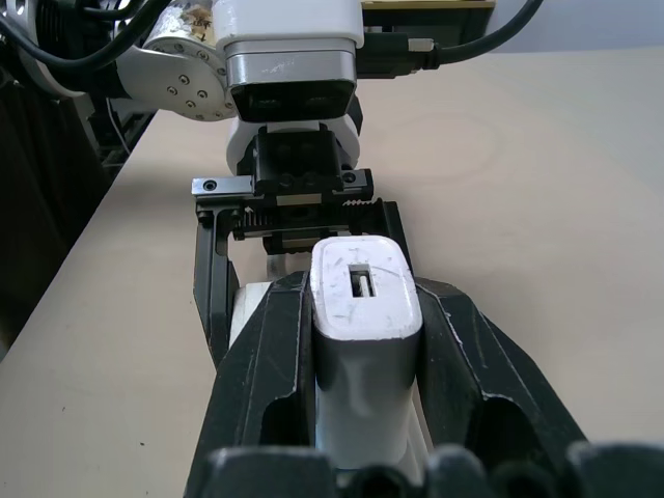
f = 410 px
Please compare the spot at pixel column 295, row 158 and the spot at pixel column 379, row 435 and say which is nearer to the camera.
spot at pixel column 379, row 435
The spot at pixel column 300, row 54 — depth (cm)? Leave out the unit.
12.2
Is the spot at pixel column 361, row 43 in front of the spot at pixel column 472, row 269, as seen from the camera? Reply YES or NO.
YES
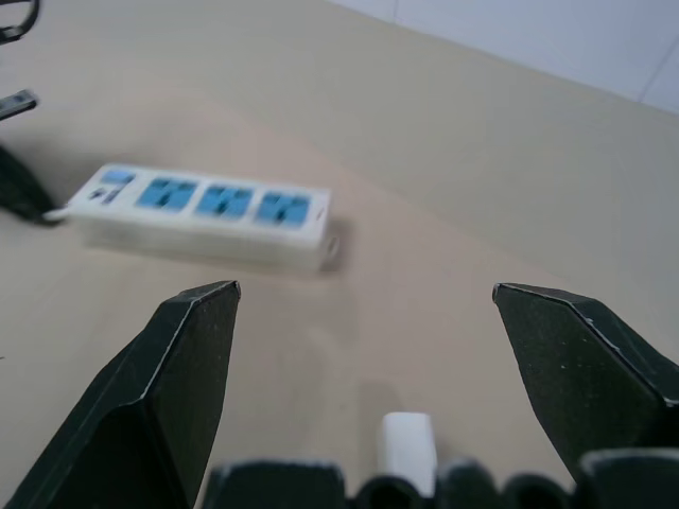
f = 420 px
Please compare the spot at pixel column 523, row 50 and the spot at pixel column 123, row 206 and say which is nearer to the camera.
spot at pixel column 123, row 206
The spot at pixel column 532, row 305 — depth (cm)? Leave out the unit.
8.6
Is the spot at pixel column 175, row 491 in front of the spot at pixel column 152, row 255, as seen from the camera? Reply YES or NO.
YES
